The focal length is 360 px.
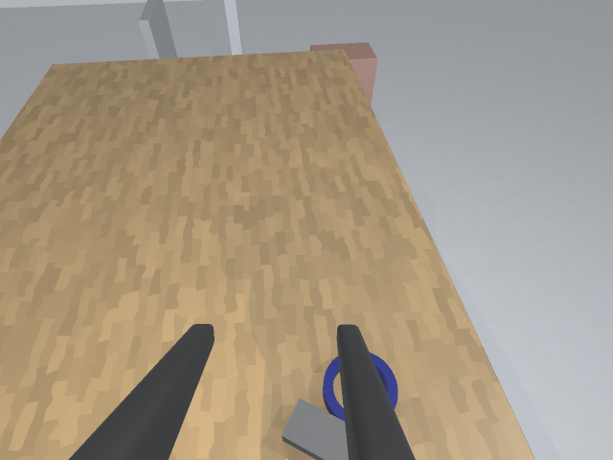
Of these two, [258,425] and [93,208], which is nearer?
[258,425]

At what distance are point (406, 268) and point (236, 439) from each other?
1.273 feet

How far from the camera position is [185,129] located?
93.7 centimetres

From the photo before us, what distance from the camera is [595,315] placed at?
1476mm

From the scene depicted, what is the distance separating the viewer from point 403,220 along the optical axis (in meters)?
0.736

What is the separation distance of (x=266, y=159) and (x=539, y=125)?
226.7 cm

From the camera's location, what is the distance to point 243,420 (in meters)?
0.495

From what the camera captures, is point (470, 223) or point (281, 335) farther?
point (470, 223)

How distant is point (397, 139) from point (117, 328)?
2.017m

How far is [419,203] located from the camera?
6.191 feet

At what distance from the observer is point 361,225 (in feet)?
2.383

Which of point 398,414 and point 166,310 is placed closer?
point 398,414

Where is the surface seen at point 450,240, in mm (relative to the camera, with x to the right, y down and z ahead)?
(688, 48, 1729)

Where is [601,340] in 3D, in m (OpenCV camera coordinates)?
(1.147, 0.429, 1.407)

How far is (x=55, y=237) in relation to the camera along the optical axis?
70.2cm

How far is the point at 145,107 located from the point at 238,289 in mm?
667

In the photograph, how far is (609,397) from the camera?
1272 mm
